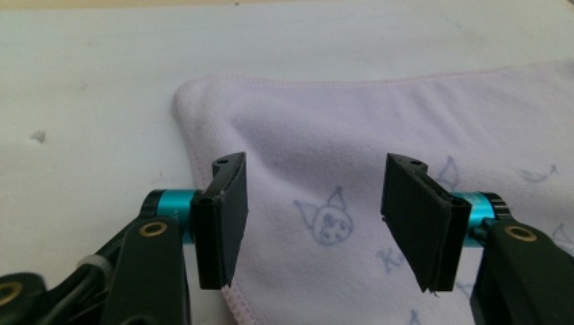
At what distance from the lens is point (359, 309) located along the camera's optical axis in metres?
0.12

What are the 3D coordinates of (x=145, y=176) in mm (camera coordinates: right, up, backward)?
(-62, -6, -127)

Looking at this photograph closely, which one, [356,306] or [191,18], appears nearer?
[356,306]

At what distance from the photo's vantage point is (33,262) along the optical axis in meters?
0.10

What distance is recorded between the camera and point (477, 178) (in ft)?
0.54

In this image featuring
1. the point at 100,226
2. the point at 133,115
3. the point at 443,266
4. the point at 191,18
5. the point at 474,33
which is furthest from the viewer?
the point at 474,33

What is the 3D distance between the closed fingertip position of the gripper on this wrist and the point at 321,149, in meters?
0.02

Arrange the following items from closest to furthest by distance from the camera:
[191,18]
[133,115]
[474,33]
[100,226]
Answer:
[100,226], [133,115], [191,18], [474,33]

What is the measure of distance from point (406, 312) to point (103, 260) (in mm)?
113

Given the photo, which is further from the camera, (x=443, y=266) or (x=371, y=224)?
(x=371, y=224)

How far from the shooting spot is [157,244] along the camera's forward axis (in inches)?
2.43

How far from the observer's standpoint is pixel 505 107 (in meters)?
0.21

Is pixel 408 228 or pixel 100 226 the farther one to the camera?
pixel 100 226

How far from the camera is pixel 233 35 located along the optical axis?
191mm

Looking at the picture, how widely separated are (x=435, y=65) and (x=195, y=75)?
17.4cm

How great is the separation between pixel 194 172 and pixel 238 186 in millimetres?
53

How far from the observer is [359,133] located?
151 mm

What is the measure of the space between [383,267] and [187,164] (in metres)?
0.10

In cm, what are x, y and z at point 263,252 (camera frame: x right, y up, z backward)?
(-0.9, -3.3, -10.8)

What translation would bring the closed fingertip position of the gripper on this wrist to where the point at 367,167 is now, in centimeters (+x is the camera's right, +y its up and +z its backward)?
(2.6, 0.5, -1.7)

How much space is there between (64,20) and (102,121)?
3.13 inches

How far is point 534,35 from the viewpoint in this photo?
28.6 centimetres

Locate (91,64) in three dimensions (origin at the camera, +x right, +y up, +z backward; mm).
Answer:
(-104, 52, -155)

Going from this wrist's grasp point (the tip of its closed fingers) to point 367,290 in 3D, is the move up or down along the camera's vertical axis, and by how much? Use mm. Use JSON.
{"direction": "down", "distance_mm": 45}

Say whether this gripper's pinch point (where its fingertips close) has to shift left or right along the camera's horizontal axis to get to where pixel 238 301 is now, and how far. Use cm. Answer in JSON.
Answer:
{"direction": "left", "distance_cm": 2.7}

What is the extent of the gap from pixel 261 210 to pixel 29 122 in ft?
0.37

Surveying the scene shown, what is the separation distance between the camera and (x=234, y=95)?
0.15m
